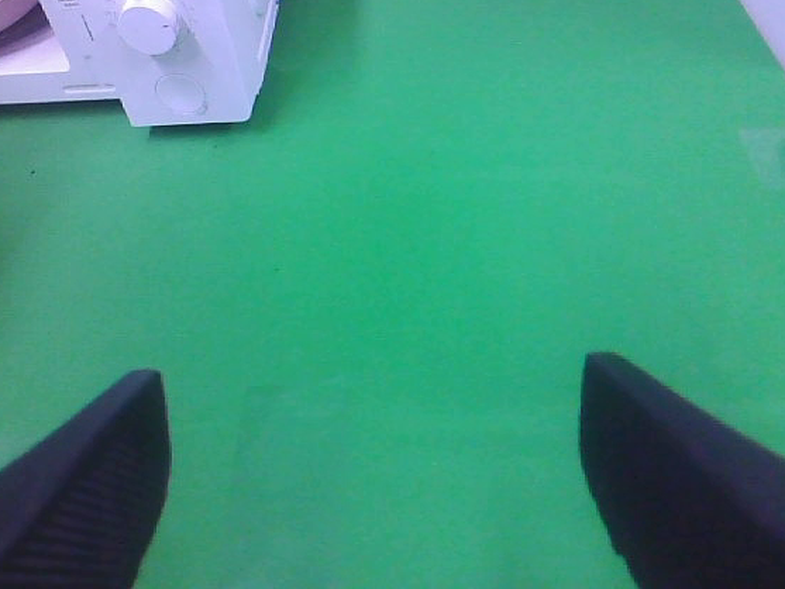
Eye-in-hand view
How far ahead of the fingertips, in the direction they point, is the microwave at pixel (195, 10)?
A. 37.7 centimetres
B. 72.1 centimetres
A. 37.7 centimetres
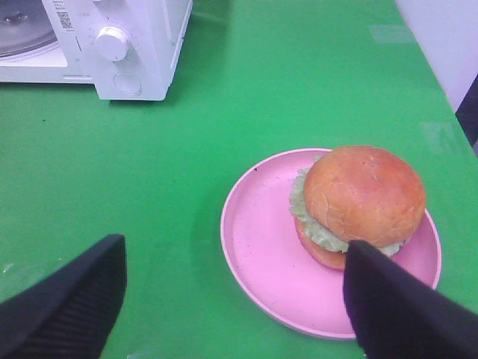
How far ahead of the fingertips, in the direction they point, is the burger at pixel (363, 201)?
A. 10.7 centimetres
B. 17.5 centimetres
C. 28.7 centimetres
B. 17.5 centimetres
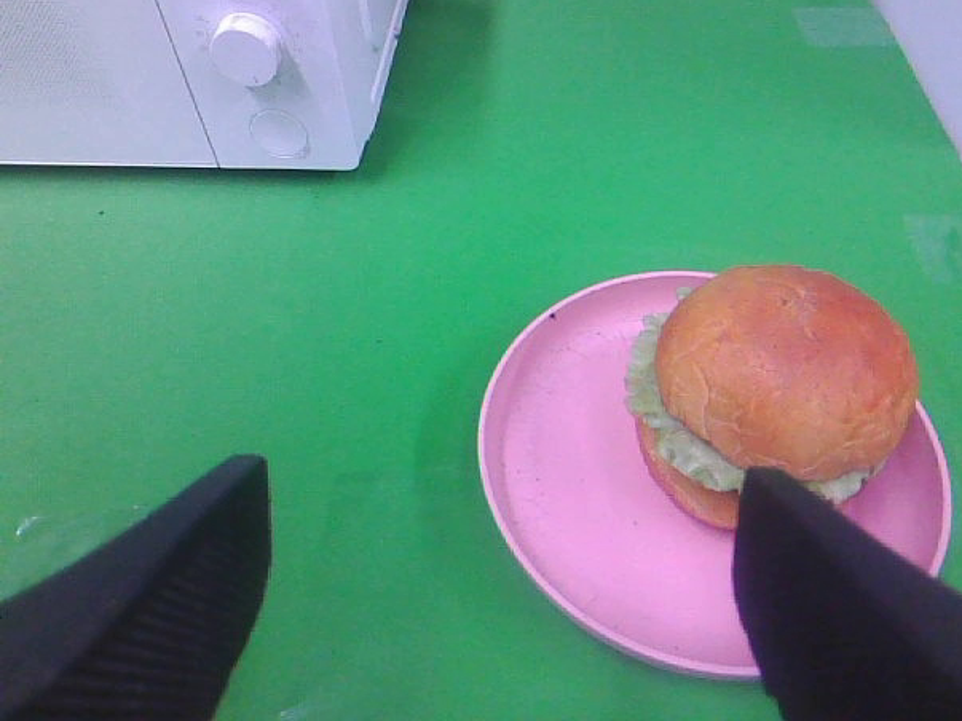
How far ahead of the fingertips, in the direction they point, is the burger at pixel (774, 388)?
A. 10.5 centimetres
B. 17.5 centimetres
B. 17.5 centimetres
